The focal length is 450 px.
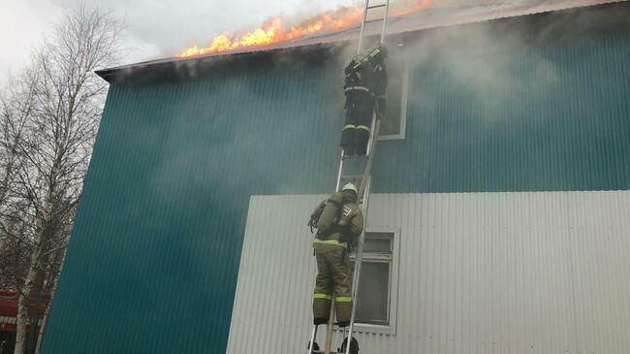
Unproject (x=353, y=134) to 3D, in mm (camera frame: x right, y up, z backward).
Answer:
(538, 599, -6383)

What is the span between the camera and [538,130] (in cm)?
667

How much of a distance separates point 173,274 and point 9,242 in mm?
15922

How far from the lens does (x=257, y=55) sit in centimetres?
898

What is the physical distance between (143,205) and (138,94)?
2.65 metres

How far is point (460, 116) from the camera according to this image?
7.16 metres

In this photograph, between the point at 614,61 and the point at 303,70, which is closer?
the point at 614,61

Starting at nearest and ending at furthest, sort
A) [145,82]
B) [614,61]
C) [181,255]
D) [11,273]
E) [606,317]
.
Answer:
[606,317]
[614,61]
[181,255]
[145,82]
[11,273]

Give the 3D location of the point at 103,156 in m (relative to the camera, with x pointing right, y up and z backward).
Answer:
(-4.48, 0.43, -9.62)

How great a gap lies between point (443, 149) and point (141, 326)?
19.5ft

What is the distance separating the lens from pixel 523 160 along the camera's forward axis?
21.5ft

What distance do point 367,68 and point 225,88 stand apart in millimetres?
3857

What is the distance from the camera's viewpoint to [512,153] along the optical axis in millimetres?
6648

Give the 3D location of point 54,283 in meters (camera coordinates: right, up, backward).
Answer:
(-12.42, -5.09, -21.69)

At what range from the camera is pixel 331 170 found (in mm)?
7605

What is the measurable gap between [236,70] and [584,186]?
6.56 m

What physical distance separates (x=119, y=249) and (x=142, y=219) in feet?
2.32

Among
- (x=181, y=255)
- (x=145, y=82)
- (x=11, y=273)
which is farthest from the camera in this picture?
(x=11, y=273)

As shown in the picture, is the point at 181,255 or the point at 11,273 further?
the point at 11,273

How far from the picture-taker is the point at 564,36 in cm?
709

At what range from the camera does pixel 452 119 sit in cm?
719

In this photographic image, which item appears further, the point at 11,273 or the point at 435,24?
the point at 11,273

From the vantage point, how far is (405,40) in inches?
313
